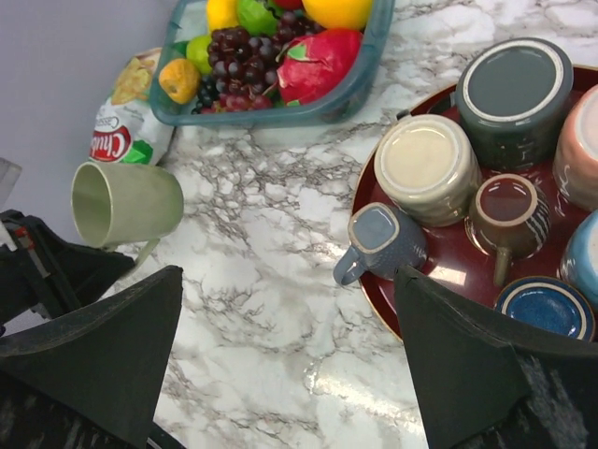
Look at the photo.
> Would a sideways shift to the camera's right take the gripper toward or away from the pale green mug?
(a) away from
(b) toward
(a)
> Suppose the image is cut down the middle and the two halves trade places. Would the pale green mug then sit in the right-hand half?
(a) no
(b) yes
(b)
